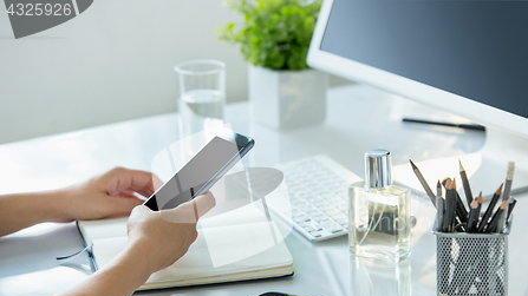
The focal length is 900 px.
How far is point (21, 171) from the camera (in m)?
1.285
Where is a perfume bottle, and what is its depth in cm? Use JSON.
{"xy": [379, 214], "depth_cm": 98.1}
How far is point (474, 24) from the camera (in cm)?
107.2
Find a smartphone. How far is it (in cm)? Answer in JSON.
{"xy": [201, 171], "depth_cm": 99.4}
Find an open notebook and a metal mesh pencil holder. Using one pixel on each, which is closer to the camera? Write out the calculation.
Open notebook: at (208, 252), depth: about 98.6 cm
Metal mesh pencil holder: at (471, 277), depth: about 87.6 cm
Comparison: 87.6 < 98.6
Answer: metal mesh pencil holder
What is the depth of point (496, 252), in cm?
87.0
